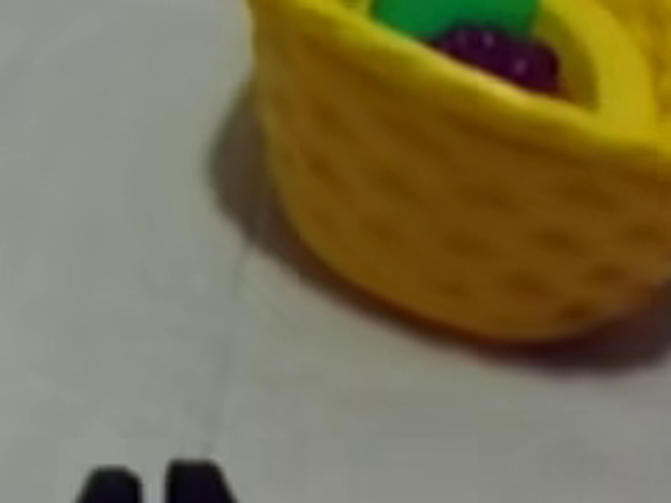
Query: How far into the scene is the basket at (515, 199), counting from the camera, in inches?
Result: 11.4 inches
Query: How far into the scene is the point at (339, 308), counting from the camera, in inches?
Result: 13.6 inches
Query: How far into the scene is the point at (378, 412), counting from the camera, in inches?
Result: 12.6 inches
Query: How far into the scene is the point at (239, 311), counting from the camera, in inches?
Result: 13.2 inches
Query: How far into the scene is the point at (34, 373), counting from the camera, in inches?
Result: 12.0 inches
Query: How far into the scene is the point at (303, 216), counting from the camera, in inches?
Result: 13.3 inches
